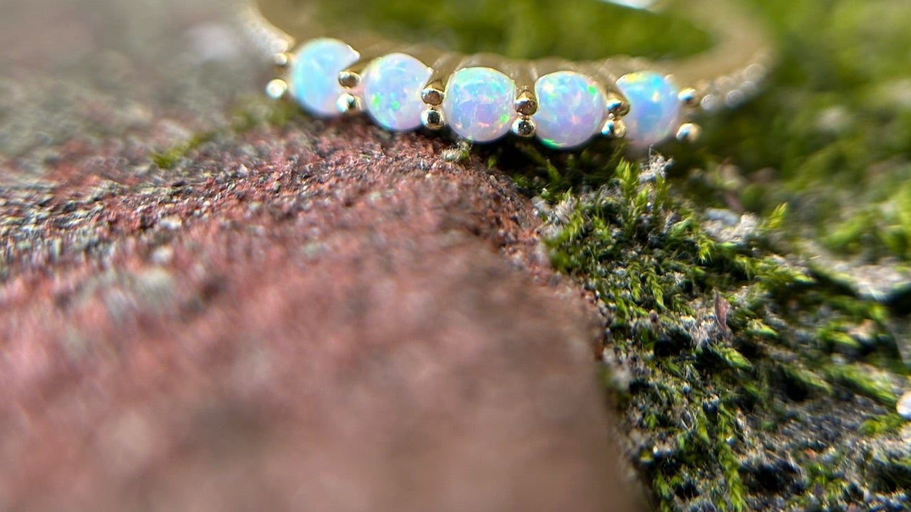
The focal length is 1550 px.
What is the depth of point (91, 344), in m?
0.04
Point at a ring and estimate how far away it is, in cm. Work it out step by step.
Position in the image: (495, 75)
Edge pixels: (252, 32), (768, 71)
Size in the image = sqrt((768 - 252)^2 + (71 - 32)^2) = 517 px
True size: about 1.7 cm
Distance = focal length * true size / size in the image = 1550 * 1.7 / 517 = 5.1 cm
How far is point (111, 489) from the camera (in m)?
0.04
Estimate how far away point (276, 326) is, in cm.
3.8
